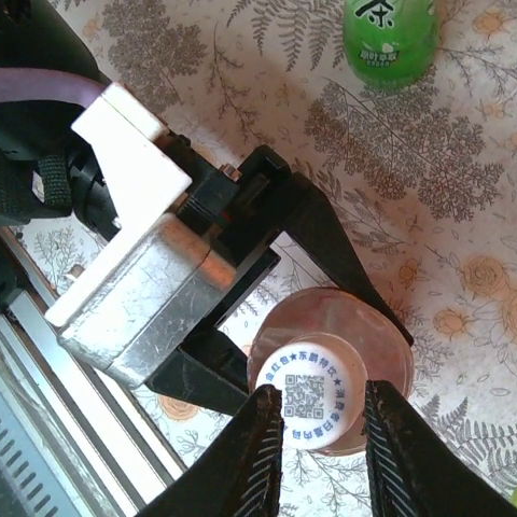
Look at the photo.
Q: How far does the arm still need to advance before the fingertips are even with the amber bottle at <389, 364>?
A: 5.0 cm
Q: How far apart sideways are the gripper tips and the amber bottle at <389, 364>, and in what direction?
A: 2.5 cm right
Q: From this vantage point, how far off is the white cap at <317, 397>?
A: 11.1 cm
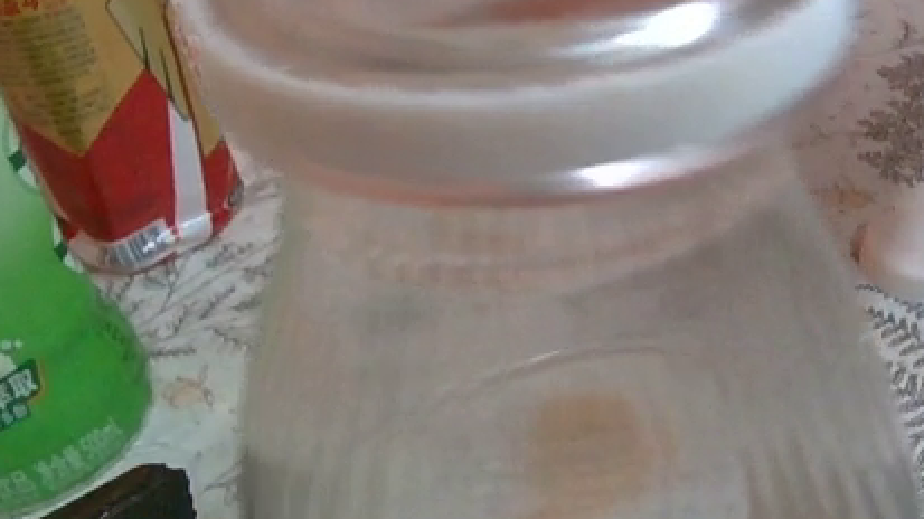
Q: How far does the arm still need to advance before the fingertips are even with the open bottle at <551, 236>?
A: 21.6 cm
Q: How far apart sideways are the gripper tips and the open bottle at <551, 236>, and in what direction?
A: 2.1 cm left
